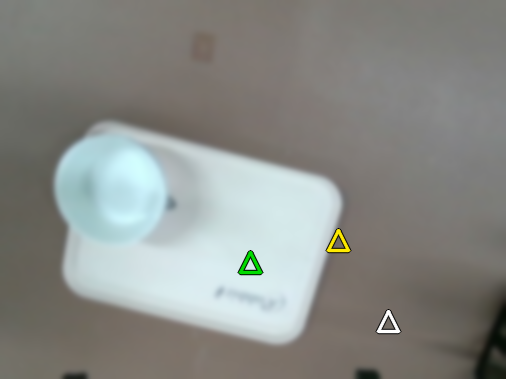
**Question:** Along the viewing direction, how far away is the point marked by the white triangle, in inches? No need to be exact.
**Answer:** 22 inches.

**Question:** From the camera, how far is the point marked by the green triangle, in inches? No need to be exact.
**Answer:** 22 inches.

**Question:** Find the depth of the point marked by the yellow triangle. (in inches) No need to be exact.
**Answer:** 21 inches.

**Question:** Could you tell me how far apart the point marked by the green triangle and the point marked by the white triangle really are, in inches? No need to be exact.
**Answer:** 8 inches.

